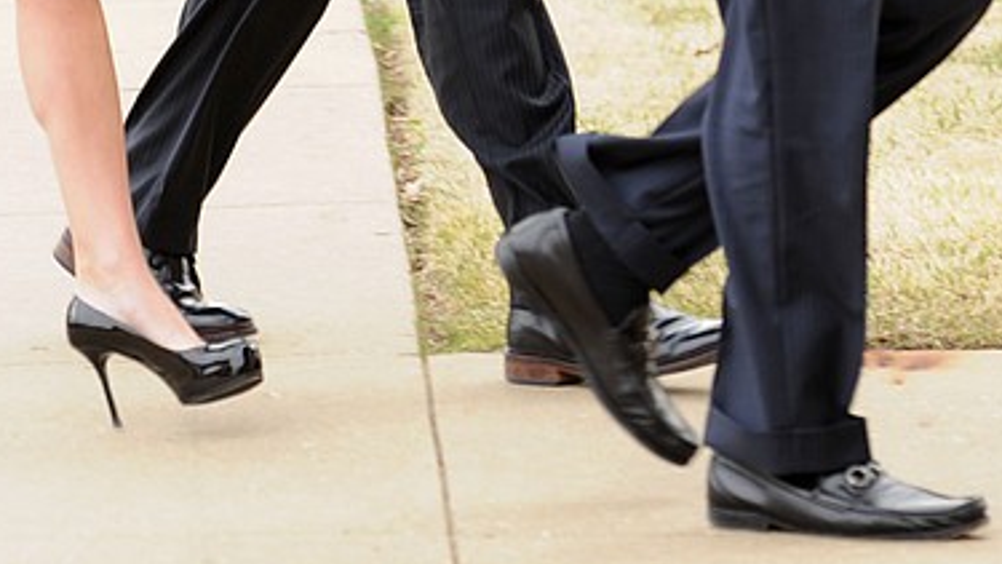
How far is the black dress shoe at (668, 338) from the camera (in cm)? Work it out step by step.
Opposite edges: (506, 342), (718, 353)
True span parallel to the image plane ≈ 27.1 cm
Span in pixels = √((718 − 506)² + (353 − 342)²) = 212 px
Focal length ≈ 7190 px
Depth = focal length × true span / span in pixels = 7190 × 27.1 / 212 = 919.1 cm
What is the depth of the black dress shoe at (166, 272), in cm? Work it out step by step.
Opposite edges: (60, 234), (258, 330)
True span parallel to the image plane ≈ 29.0 cm
Span in pixels = √((258 − 60)² + (330 − 234)²) = 220 px
Depth = focal length × true span / span in pixels = 7190 × 29.0 / 220 = 947.8 cm
